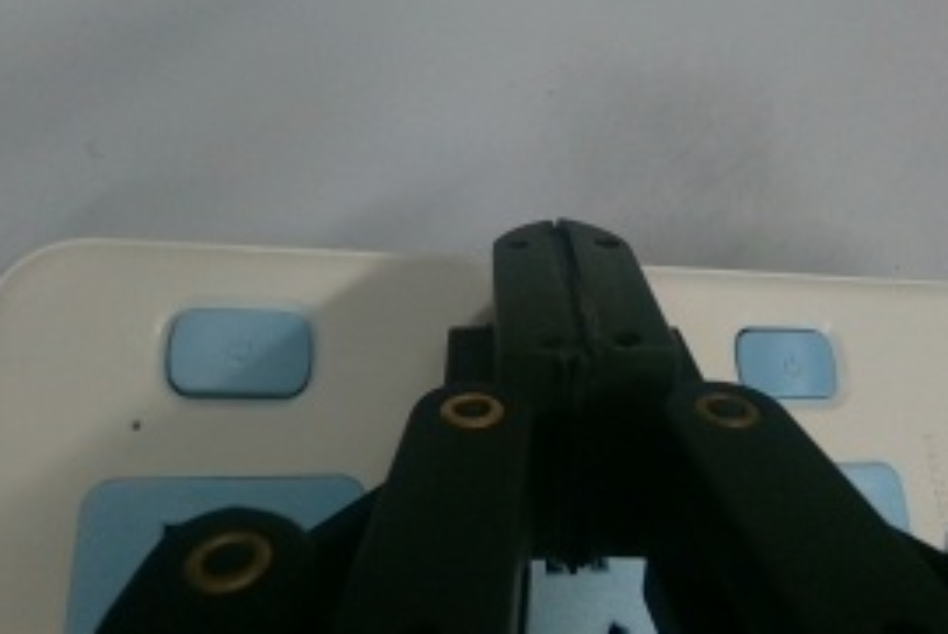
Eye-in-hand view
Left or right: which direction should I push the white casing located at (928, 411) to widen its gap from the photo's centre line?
right

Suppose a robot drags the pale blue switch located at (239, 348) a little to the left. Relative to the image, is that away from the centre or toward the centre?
away from the centre

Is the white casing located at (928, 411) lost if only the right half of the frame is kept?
no

